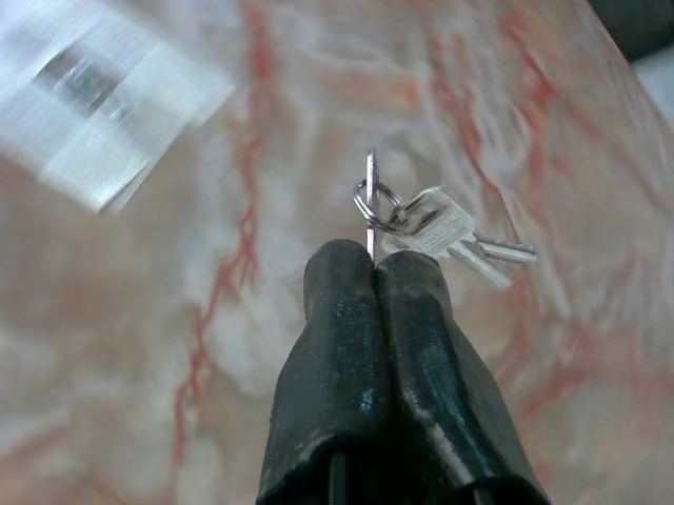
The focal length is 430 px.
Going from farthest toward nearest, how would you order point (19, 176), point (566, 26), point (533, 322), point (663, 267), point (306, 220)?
point (663, 267), point (566, 26), point (533, 322), point (306, 220), point (19, 176)

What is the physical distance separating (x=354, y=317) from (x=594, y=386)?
1.489 ft

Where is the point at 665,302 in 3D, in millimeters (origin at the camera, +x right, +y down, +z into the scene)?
(415, 60, 531)

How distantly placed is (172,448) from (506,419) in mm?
193

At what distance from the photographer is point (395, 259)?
3.70 inches

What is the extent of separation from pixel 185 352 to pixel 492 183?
280mm

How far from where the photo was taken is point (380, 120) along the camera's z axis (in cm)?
30.3

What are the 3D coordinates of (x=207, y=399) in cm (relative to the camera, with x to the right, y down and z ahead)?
(-6.6, 7.5, 22.1)

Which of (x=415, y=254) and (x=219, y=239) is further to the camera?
(x=219, y=239)

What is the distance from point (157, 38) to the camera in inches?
8.88

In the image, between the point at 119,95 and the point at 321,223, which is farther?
the point at 321,223

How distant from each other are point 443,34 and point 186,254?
0.925ft

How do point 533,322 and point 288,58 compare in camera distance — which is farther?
point 533,322

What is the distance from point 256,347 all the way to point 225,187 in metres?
0.09

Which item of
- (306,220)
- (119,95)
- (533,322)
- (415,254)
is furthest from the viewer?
(533,322)

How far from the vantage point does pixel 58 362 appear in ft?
0.62

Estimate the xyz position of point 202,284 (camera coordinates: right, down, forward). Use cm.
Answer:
(-7.0, 1.6, 22.5)

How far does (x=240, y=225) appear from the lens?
240 millimetres

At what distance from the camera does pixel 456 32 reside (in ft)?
1.19

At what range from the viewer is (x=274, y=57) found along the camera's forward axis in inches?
10.35

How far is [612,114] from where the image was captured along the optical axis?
1.676ft

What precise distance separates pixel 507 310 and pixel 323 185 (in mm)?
198

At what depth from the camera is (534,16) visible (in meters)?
0.44
